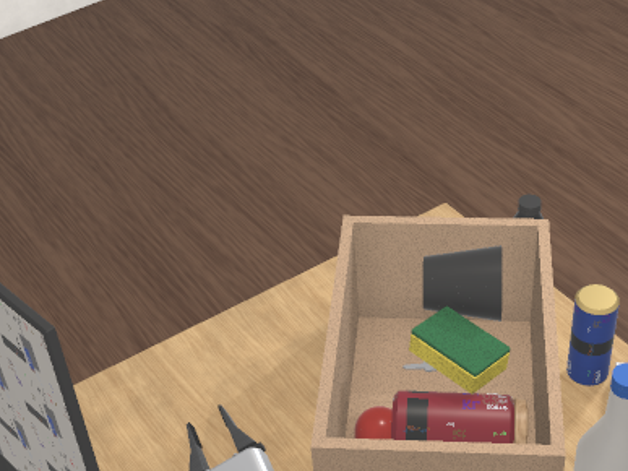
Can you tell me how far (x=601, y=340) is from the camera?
1360 mm

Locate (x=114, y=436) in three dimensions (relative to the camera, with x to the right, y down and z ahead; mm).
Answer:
(-248, 250, 1411)

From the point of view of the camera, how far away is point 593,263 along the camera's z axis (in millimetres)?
2769

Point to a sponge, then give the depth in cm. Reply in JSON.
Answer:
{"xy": [460, 350], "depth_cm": 127.4}

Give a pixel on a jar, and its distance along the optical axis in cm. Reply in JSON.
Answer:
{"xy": [458, 418], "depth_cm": 123.4}

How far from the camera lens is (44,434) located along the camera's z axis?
104.6 centimetres

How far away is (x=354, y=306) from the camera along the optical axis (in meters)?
1.471

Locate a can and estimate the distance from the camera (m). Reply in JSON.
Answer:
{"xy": [593, 335], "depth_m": 1.355}

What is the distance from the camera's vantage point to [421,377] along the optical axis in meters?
1.446

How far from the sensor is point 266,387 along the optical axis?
145.6cm

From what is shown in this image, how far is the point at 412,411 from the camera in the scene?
1243mm

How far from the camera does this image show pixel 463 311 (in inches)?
52.53
